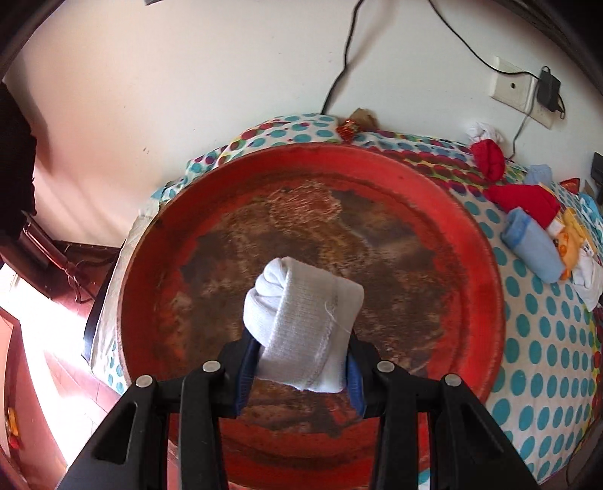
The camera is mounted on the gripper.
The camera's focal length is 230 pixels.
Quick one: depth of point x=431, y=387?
It's roughly 65mm from the lens.
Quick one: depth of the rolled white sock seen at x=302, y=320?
It's roughly 89mm from the lens.
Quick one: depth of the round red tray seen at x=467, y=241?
It's roughly 169mm from the lens.
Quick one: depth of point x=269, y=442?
It's roughly 123mm from the lens.
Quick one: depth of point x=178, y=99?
It's roughly 333mm from the lens.
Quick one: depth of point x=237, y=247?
It's roughly 220mm from the lens.
